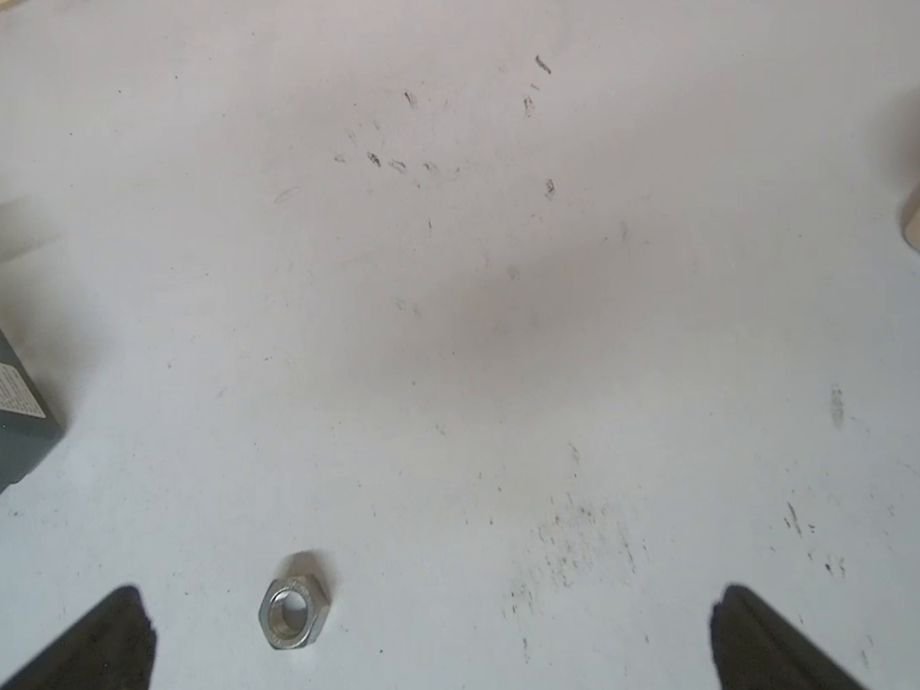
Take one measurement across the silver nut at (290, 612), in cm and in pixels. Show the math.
Real size ≈ 2.8 cm
Endpoints: (260, 618), (329, 605)
Size in the image = √((329 − 260)² + (618 − 605)²) = 70 px
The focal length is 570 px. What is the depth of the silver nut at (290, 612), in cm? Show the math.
Distance = focal length × real size / size in the image = 570 × 2.8 / 70 = 22.8 cm
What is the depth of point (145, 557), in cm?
25.6
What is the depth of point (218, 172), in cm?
31.7
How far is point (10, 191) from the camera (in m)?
0.347
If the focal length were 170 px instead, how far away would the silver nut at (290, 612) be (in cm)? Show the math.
Distance = focal length × real size / size in the image = 170 × 2.8 / 70 = 6.8 cm
